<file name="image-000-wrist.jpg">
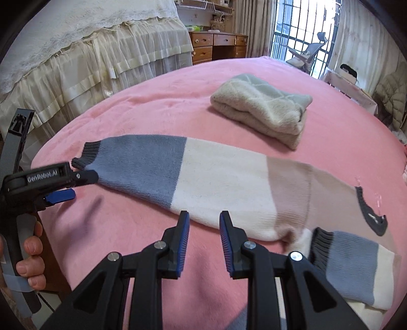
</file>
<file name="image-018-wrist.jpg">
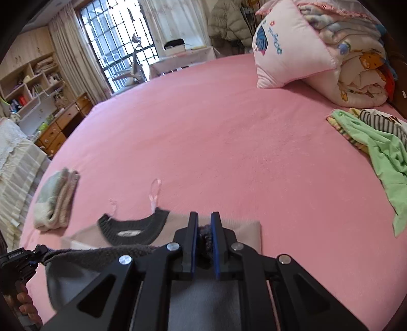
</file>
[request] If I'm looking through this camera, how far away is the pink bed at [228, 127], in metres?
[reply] 0.401 metres
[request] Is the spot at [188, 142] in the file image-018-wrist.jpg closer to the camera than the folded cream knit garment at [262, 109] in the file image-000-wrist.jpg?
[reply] no
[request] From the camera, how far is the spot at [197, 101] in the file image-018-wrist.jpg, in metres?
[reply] 0.545 metres
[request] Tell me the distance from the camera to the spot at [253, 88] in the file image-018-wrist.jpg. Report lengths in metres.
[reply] 0.542 metres
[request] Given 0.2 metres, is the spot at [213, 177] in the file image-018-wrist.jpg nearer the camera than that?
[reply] no
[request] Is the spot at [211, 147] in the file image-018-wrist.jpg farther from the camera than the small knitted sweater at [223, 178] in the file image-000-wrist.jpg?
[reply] yes
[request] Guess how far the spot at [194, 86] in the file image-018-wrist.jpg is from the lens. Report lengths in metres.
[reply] 0.670 metres
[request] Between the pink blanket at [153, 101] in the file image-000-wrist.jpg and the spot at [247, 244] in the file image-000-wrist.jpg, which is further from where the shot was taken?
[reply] the pink blanket at [153, 101] in the file image-000-wrist.jpg
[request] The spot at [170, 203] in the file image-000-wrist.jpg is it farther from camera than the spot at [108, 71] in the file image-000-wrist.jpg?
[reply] no
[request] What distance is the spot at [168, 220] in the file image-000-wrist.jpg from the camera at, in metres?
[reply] 0.190 metres
